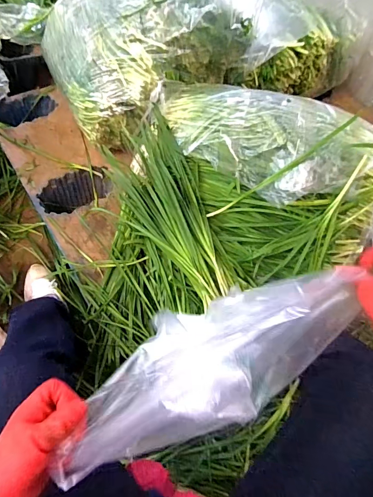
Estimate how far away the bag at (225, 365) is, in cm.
37.1
